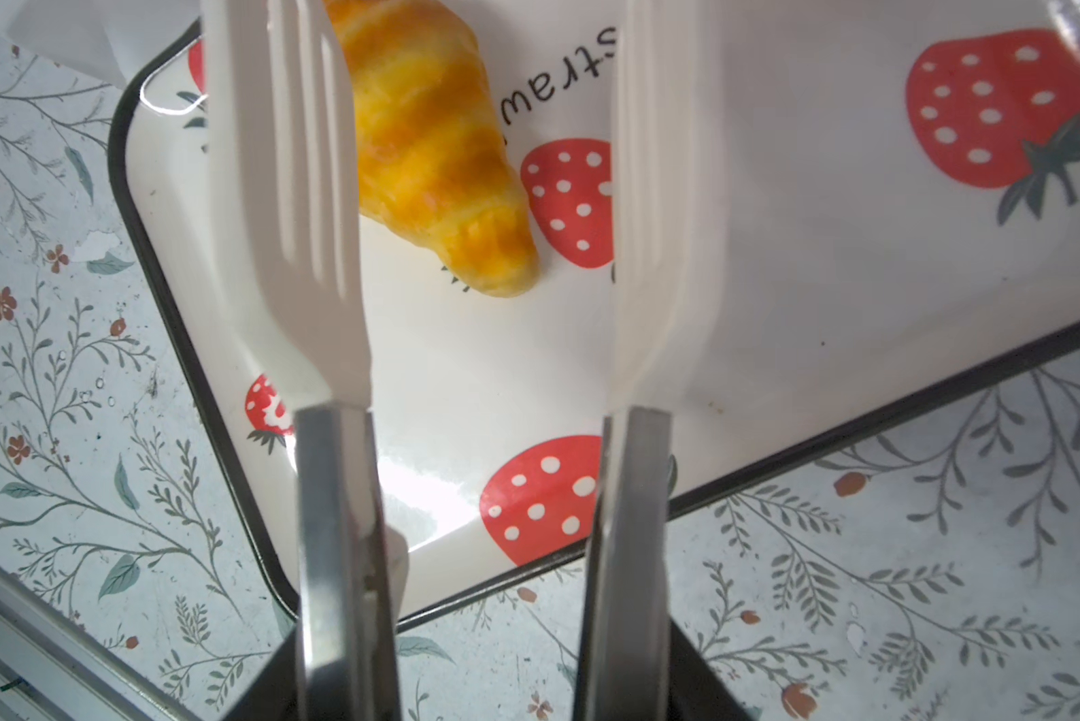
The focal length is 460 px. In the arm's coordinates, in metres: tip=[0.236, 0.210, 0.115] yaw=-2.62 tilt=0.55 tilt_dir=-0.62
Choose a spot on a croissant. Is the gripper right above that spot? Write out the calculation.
Croissant: at (440, 182)
Going straight down, the gripper lands at: (541, 468)
Offset right in the image: about -0.030 m
Offset up in the image: about 0.102 m
Image right, in the arm's axes = (cos(yaw), sin(yaw)) = (cos(-2.62), sin(-2.62)) = (-0.867, -0.498)
Image up, in the arm's axes = (-sin(yaw), cos(yaw)) = (0.498, -0.867)
Move = offset right * image right + offset up * image up = -0.030 * (-0.867, -0.498) + 0.102 * (0.498, -0.867) = (0.077, -0.073) m
New position = tip + move = (0.236, 0.210) + (0.077, -0.073) = (0.313, 0.137) m
Distance to move = sqrt(0.077^2 + (-0.073)^2) = 0.106 m
Lined up (within 0.02 m)? 0.106 >= 0.02, so no
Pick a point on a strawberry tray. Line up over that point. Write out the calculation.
Strawberry tray: at (934, 71)
Going straight down, the gripper lands at: (541, 468)
Offset right in the image: about 0.139 m
Offset up in the image: about 0.135 m
Image right, in the arm's axes = (cos(yaw), sin(yaw)) = (cos(-2.62), sin(-2.62)) = (-0.867, -0.498)
Image up, in the arm's axes = (-sin(yaw), cos(yaw)) = (0.498, -0.867)
Move = offset right * image right + offset up * image up = 0.139 * (-0.867, -0.498) + 0.135 * (0.498, -0.867) = (-0.053, -0.186) m
New position = tip + move = (0.236, 0.210) + (-0.053, -0.186) = (0.183, 0.024) m
Distance to move = sqrt((-0.053)^2 + (-0.186)^2) = 0.193 m
Lined up before the move (within 0.02 m)? 0.193 >= 0.02, so no
